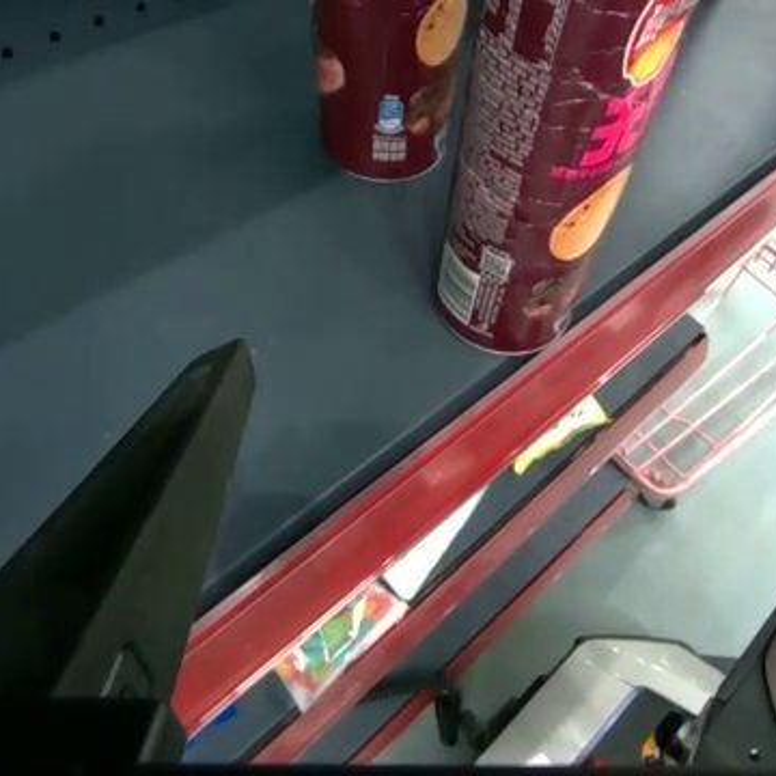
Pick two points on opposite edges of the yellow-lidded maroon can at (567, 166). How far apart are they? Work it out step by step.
Physical span ≈ 6.0 cm
Edge pixels: (465, 127), (624, 188)
Span in the image = √((624 − 465)² + (188 − 127)²) = 170 px
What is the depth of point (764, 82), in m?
0.46
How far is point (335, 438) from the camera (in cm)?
29.2
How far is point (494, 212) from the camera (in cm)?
25.8
